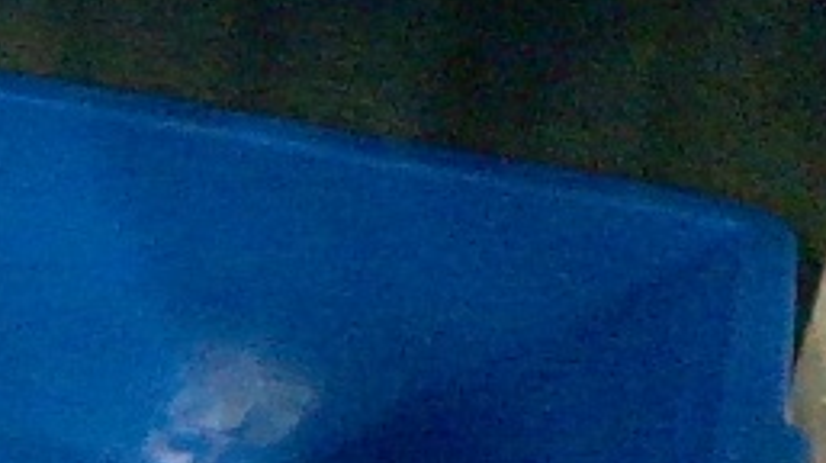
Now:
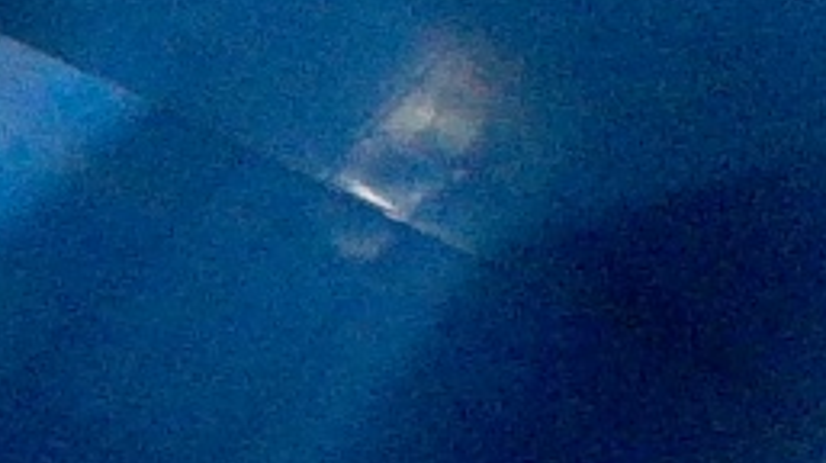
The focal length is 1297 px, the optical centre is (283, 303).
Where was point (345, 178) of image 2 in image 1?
[145, 457]
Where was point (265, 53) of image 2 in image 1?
[69, 375]
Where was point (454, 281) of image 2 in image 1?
out of view
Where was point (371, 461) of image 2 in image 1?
out of view
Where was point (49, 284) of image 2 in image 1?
out of view
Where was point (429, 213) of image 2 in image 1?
out of view
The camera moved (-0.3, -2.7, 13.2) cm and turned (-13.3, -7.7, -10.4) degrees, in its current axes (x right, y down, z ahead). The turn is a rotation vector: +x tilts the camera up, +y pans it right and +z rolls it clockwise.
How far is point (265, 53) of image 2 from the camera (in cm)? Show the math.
Match in image 1: (69, 375)
Lens distortion: small
With the camera's turn undone = (69, 375) rotated by (13.3, 7.7, 10.4) degrees = (261, 49)
Disparity in x = 261 − 265 = -4 px, too small to triangulate
Estimated depth ≈ 39.0 cm
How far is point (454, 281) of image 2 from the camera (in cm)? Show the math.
Match in image 1: out of view, so can't triangulate
Estimated depth ≈ 38.3 cm
